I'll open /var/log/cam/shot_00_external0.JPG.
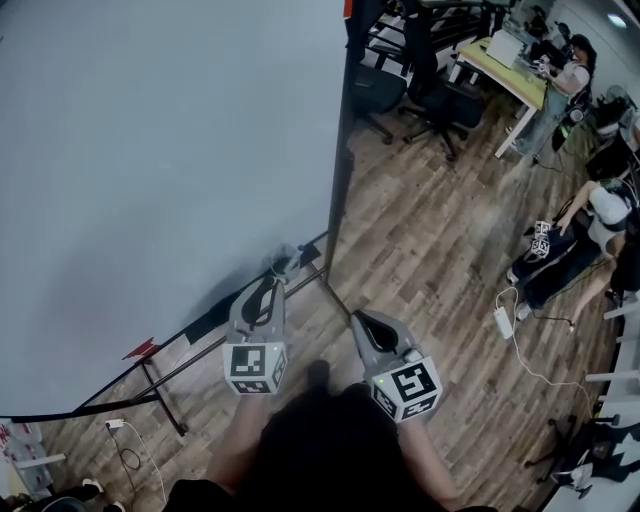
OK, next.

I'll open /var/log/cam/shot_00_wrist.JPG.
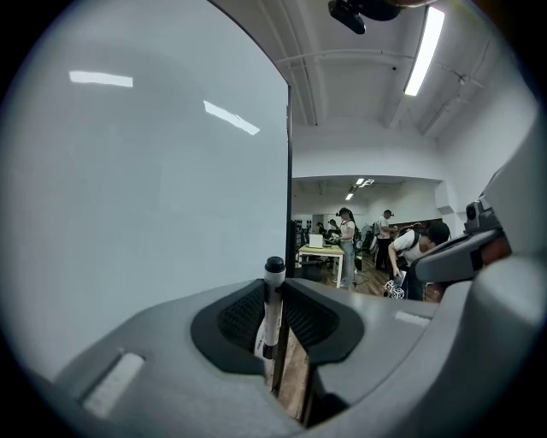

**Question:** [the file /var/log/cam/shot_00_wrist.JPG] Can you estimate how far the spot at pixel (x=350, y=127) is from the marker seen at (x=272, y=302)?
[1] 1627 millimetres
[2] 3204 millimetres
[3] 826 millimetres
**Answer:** [2] 3204 millimetres

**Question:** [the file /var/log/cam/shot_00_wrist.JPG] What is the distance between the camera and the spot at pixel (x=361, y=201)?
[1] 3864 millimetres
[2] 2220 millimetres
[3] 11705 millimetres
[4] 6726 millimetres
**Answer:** [1] 3864 millimetres

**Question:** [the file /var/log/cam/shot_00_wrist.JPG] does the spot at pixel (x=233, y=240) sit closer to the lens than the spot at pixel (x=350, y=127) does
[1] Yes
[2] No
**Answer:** [1] Yes

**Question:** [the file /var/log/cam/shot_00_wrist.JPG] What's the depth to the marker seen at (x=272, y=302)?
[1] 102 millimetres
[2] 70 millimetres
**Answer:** [1] 102 millimetres

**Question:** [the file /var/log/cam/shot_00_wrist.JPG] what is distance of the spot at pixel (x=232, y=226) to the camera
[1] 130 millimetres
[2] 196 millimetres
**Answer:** [2] 196 millimetres

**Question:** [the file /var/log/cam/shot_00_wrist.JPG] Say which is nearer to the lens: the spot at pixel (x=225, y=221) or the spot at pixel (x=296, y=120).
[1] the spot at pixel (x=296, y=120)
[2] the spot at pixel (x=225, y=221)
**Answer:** [2] the spot at pixel (x=225, y=221)

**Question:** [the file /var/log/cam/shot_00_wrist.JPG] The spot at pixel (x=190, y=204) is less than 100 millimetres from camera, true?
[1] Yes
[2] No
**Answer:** [2] No

